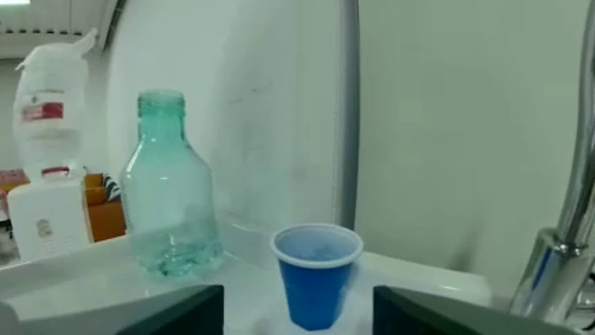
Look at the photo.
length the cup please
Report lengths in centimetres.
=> 8.8 cm.
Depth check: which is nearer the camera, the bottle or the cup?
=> The cup.
